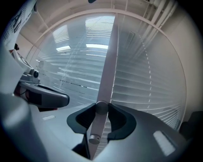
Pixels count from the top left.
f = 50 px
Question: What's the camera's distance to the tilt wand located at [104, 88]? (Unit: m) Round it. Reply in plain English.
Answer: Depth: 0.10 meters.

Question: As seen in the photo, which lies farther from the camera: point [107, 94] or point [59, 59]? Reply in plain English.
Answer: Point [59, 59], it's more distant.

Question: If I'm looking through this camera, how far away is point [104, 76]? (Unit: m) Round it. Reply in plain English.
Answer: Estimated at 0.10 meters.

